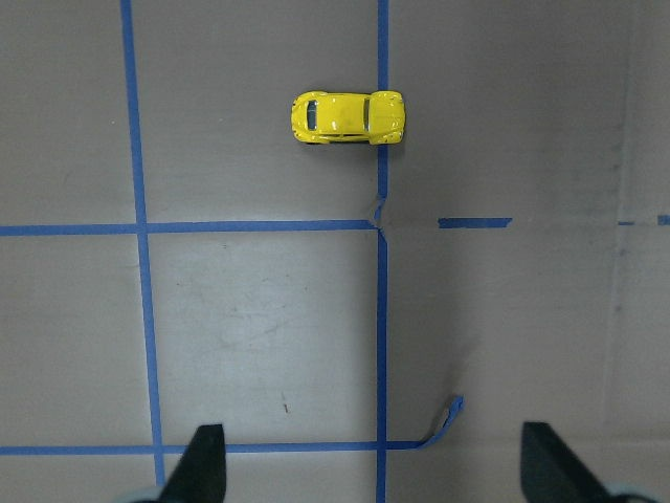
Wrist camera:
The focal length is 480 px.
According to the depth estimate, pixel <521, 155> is 47.9 cm from the camera.
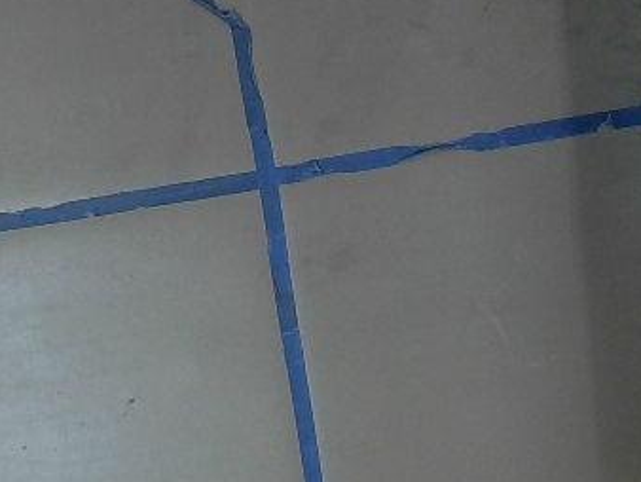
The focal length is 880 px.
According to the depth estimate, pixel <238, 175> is 46.7 cm from the camera.
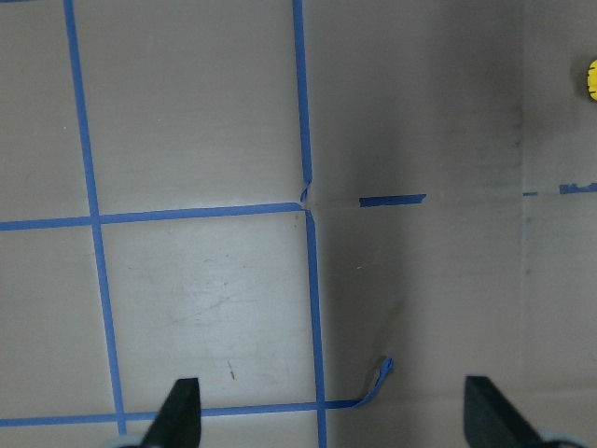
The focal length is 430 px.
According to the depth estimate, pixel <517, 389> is 51.5 cm from the camera.
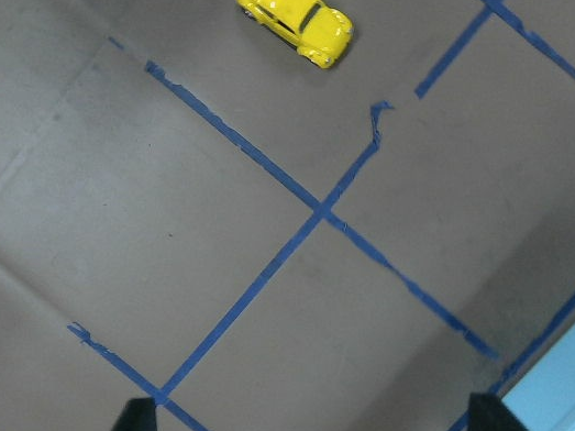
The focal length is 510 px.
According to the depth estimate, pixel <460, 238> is 47.9 cm from the camera.
